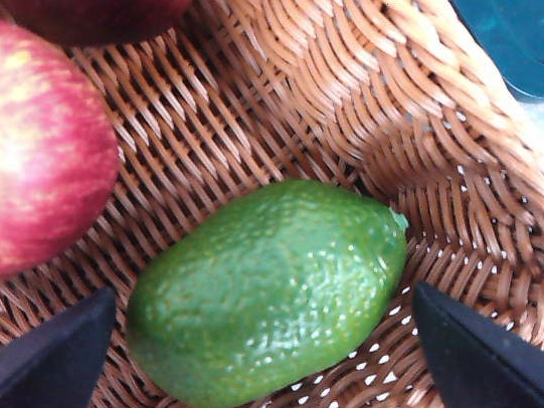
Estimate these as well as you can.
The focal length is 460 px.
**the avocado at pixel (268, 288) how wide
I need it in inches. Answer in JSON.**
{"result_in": 2.0}

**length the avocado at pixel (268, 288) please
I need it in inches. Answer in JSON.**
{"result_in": 3.4}

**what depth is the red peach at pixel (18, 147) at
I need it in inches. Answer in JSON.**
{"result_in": 4.3}

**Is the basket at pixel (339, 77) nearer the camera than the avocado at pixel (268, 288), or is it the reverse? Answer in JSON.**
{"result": "avocado"}

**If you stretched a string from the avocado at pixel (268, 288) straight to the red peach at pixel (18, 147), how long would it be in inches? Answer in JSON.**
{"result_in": 2.7}

